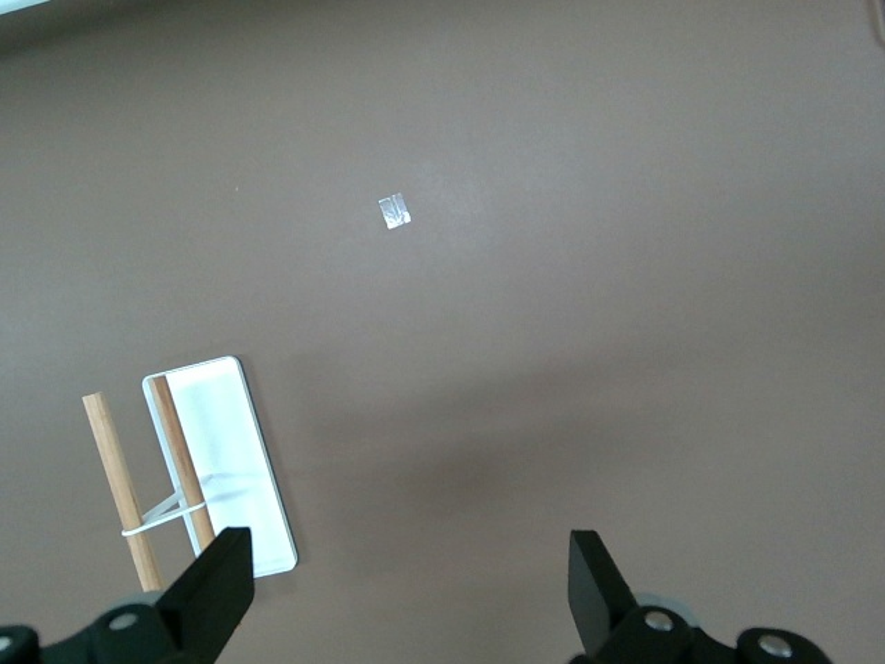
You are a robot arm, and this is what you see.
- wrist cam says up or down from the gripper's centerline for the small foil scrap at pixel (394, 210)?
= up
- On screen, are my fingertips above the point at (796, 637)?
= yes
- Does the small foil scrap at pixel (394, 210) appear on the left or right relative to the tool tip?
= left
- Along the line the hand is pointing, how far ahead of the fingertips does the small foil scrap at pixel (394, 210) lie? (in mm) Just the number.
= 387
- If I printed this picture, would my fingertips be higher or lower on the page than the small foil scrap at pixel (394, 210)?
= lower
